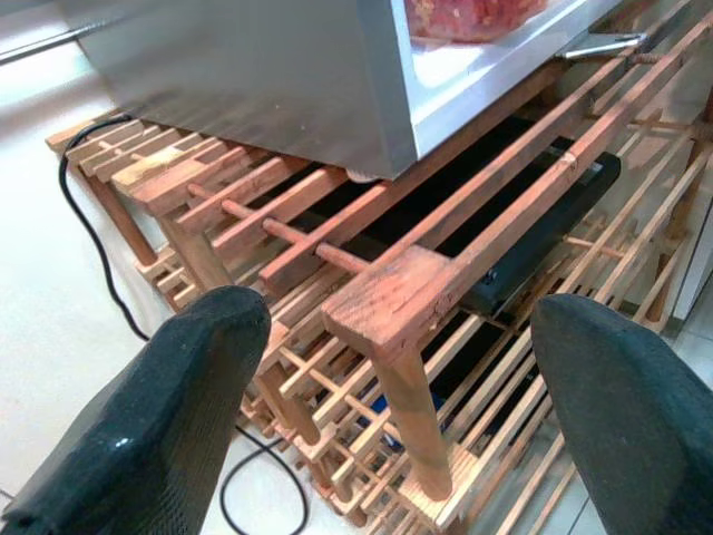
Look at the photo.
how far away is the spot at <144, 450> from the camera in this shot
Roughly is fine. Use a full sentence.
Answer:
The camera's distance to the spot at <144, 450> comes out to 2 inches.
From this vantage point, how far off is the wooden rack at pixel <412, 290>? Roughly is fine. Answer in a sentence.
Answer:
The camera's distance to the wooden rack at pixel <412, 290> comes out to 7 inches.
Which one is closer to the lens, the spot at <378, 270> or the spot at <332, 115>, in this image? Answer in a sentence.
Answer:
Looking at the spot at <378, 270> and the spot at <332, 115>, what sits nearer the lens is the spot at <378, 270>.
How far back from the lens is the spot at <111, 428>? Roughly is fine. Answer in a sentence.
Answer:
By my estimate, the spot at <111, 428> is 2 inches from the camera.
